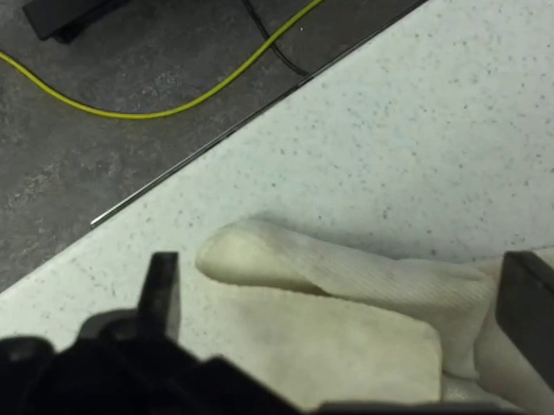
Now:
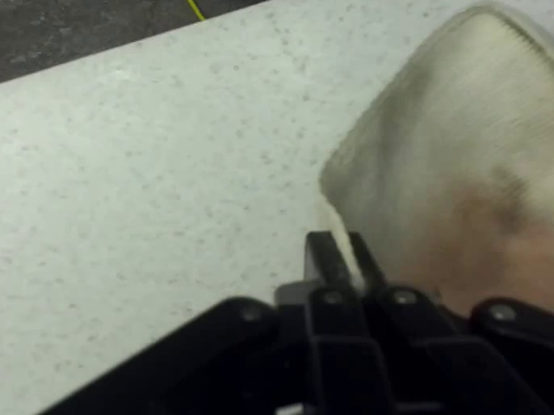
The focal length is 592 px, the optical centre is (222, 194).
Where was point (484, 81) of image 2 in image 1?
[245, 280]
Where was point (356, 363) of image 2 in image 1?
on the gripper
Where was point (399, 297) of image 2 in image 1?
on the gripper
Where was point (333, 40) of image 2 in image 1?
[130, 265]
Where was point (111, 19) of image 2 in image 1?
out of view
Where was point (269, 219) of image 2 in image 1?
out of view
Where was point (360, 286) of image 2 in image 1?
on the gripper
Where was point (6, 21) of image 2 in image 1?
out of view
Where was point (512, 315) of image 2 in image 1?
on the gripper
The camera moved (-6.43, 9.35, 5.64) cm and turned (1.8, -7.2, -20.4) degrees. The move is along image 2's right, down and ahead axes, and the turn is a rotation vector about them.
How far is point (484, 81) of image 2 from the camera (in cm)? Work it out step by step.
Same point in image 1: (245, 280)
Lens distortion: small
Without the rotation = (245, 280) rotated by (-1.8, 7.2, 20.4) degrees = (284, 316)
Shift in y = 316 − 81 = 235 px
Pixels from centre = 316 − 194 = 122 px
Depth = (focal length × move down − pixels from centre × move ahead) ÷ shift = (592 × 9.35 − 122 × 5.64) ÷ 235 = (5535.2 − 688.08) ÷ 235 = 4847.12 ÷ 235 = 20.6 cm
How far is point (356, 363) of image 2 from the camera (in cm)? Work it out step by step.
Same point in image 1: it moves with the camera, so can't triangulate
Estimated depth ≈ 9.7 cm
